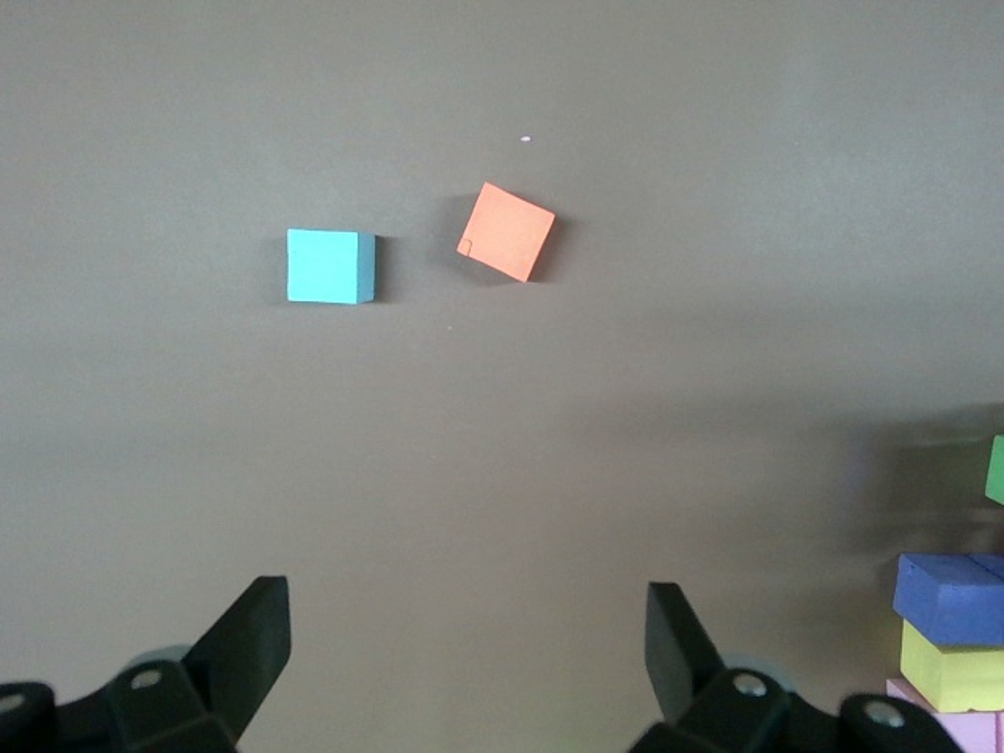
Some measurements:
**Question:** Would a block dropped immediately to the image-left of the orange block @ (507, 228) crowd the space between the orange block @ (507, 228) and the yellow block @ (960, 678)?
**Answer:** no

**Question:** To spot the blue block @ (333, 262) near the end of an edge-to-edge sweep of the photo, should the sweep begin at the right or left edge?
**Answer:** right

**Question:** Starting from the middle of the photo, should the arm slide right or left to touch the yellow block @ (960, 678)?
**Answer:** right

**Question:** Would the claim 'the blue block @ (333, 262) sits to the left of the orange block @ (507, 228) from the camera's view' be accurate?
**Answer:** yes

